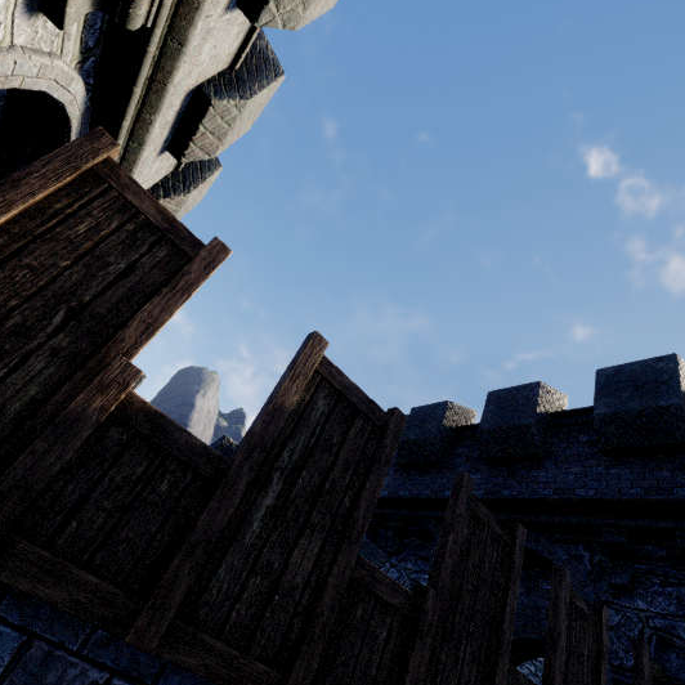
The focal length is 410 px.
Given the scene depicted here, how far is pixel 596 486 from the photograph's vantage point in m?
7.39

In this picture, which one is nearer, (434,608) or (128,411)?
(128,411)

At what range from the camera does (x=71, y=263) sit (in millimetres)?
2354

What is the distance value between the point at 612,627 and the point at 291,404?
6.80 m

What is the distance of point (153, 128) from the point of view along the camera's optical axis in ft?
17.2

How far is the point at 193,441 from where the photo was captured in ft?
8.08

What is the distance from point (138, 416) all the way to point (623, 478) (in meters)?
7.99

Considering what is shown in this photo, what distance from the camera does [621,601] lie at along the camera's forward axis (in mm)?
6371

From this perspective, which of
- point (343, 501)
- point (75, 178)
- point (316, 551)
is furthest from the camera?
point (343, 501)

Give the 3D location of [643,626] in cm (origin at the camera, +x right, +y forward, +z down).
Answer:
(440, 599, 418)

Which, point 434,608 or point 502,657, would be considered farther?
point 502,657

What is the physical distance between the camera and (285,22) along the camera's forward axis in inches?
196

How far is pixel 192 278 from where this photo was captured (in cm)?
274

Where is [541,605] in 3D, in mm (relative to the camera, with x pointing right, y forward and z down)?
(3914, 8043, 5220)

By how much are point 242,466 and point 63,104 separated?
4.28 metres

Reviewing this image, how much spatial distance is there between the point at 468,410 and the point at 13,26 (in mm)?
11325

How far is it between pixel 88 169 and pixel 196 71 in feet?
11.4

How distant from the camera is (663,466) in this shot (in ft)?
22.5

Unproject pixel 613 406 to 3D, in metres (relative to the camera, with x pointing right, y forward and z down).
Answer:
(5.01, 7.69, 1.20)

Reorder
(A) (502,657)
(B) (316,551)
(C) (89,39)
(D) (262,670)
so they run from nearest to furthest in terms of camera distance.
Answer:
(D) (262,670) < (B) (316,551) < (A) (502,657) < (C) (89,39)

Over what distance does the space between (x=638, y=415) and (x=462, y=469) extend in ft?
12.7

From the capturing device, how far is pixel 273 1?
15.0 ft

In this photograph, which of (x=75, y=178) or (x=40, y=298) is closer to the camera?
(x=40, y=298)
